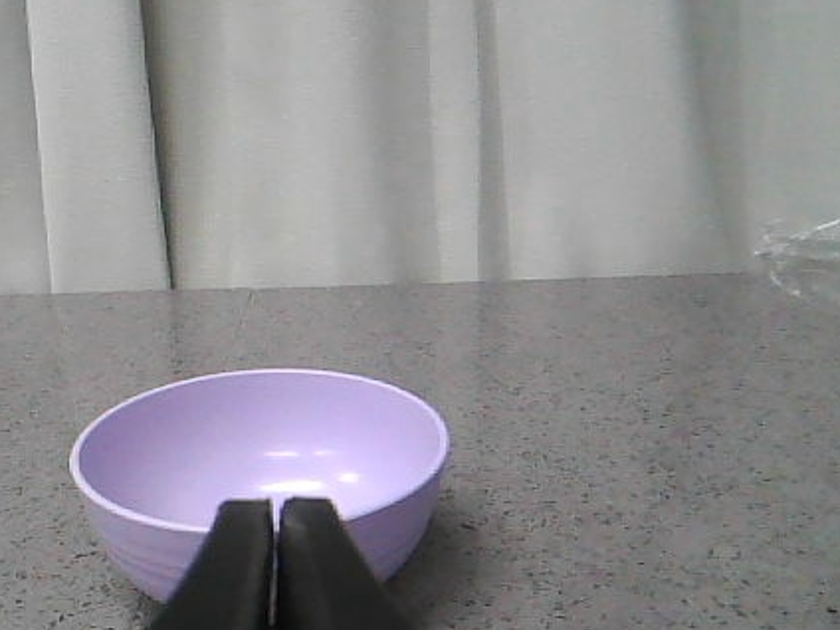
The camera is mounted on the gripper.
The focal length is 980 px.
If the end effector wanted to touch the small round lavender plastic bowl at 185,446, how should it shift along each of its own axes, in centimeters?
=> left 3.5 cm, down 11.9 cm, forward 25.4 cm
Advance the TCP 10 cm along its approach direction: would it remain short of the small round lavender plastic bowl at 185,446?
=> yes
